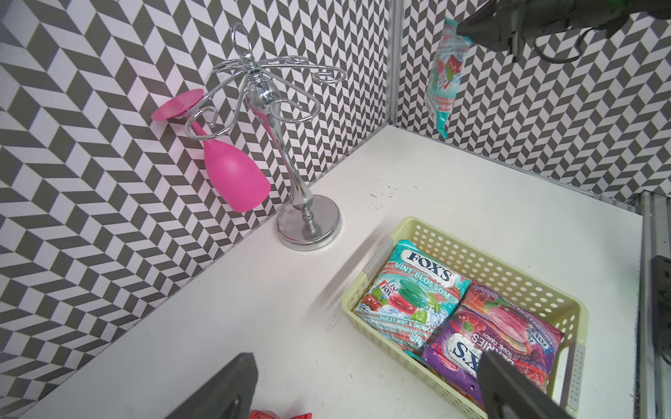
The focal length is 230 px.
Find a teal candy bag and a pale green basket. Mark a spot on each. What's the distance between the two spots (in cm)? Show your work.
Teal candy bag: pixel (455, 45), depth ≈ 40.7 cm
Pale green basket: pixel (534, 295), depth ≈ 36.6 cm
Difference in the image plane ≈ 40.8 cm
Depth difference = 40.7 − 36.6 = 4.1 cm
Straight-line distance = √(difference in the image plane² + depth difference²) = √(40.8² + 4.1²) = 41.0 cm
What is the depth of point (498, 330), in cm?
31.5
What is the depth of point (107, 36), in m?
0.281
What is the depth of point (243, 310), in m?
0.427
